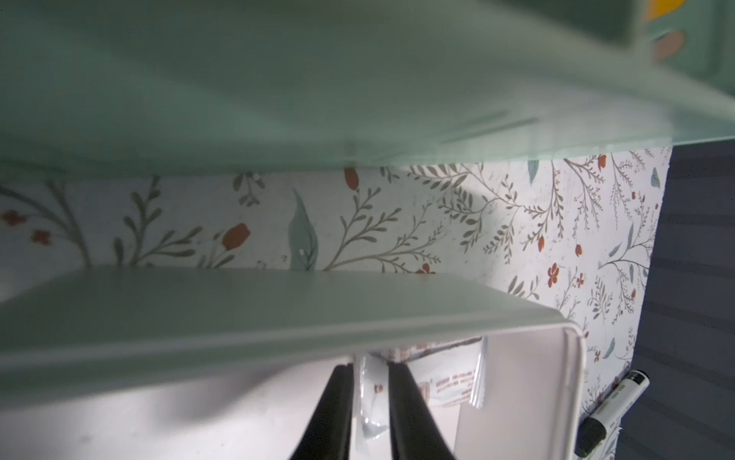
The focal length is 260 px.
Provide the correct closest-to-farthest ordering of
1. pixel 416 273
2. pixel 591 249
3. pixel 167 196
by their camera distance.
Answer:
pixel 167 196 < pixel 416 273 < pixel 591 249

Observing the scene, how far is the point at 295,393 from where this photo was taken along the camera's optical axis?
0.102m

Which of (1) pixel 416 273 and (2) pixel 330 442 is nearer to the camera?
(2) pixel 330 442

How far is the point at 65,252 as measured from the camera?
0.072 metres

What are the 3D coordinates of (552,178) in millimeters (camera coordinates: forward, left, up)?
(184, -133, 34)

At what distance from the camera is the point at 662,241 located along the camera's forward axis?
13.41 inches

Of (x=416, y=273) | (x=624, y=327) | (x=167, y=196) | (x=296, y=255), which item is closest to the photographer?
(x=167, y=196)

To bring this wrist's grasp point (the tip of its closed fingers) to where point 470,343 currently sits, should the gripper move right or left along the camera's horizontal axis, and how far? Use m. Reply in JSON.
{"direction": "right", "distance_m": 0.051}

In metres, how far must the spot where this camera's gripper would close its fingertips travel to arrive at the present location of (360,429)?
0.031

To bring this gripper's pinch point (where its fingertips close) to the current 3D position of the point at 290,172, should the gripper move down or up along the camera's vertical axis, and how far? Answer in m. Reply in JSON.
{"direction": "up", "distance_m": 0.071}

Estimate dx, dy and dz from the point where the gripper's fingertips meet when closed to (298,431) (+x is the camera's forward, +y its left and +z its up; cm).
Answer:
(0.9, 2.8, -2.6)

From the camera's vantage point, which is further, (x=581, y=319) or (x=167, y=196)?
(x=581, y=319)

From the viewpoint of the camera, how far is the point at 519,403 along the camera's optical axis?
0.417 feet

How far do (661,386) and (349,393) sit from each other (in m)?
0.468

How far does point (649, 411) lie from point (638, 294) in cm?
16.4

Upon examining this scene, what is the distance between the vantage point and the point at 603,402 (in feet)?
0.877

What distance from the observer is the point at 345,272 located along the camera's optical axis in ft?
0.360

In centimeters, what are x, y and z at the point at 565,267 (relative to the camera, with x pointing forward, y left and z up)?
(20.4, -15.8, -2.8)

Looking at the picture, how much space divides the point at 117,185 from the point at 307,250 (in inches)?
2.38

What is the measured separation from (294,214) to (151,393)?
69 mm

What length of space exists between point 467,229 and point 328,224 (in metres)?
0.084

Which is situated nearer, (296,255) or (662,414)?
(296,255)

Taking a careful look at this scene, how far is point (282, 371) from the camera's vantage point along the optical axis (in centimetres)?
9.9

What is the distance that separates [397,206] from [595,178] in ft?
0.660

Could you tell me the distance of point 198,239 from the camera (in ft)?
0.284

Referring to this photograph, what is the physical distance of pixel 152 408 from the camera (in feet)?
0.264

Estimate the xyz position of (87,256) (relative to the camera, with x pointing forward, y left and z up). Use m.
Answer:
(0.074, 0.081, -0.007)
